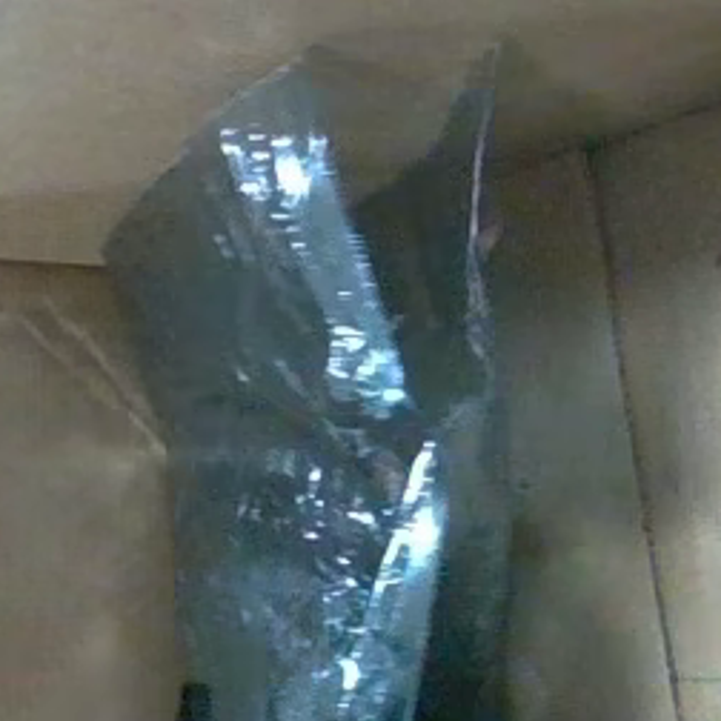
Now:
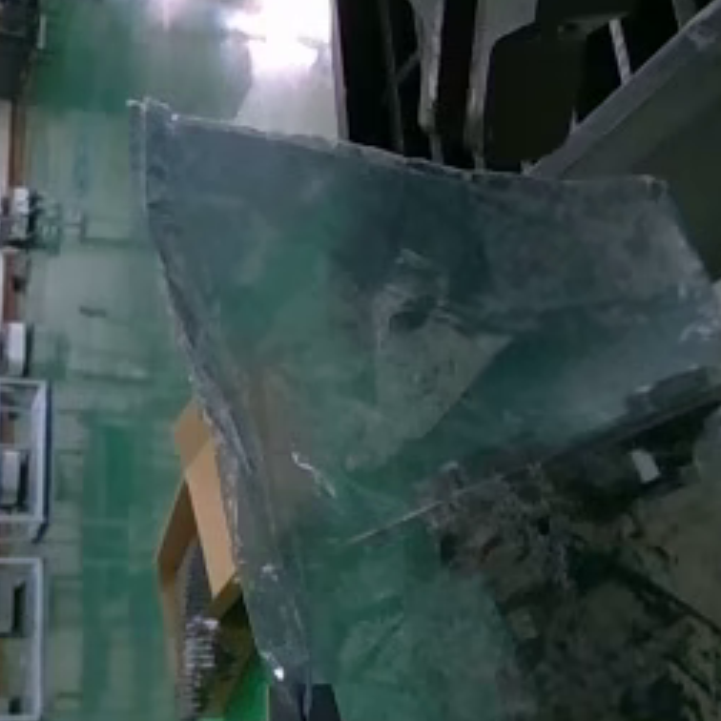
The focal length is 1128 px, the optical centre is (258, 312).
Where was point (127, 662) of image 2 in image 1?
out of view
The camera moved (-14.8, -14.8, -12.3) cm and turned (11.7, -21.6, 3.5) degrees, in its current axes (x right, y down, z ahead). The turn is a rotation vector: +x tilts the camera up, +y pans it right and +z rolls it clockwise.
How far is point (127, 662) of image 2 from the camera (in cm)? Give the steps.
Match in image 1: out of view, so can't triangulate
Depth by eye ≈ 445.4 cm
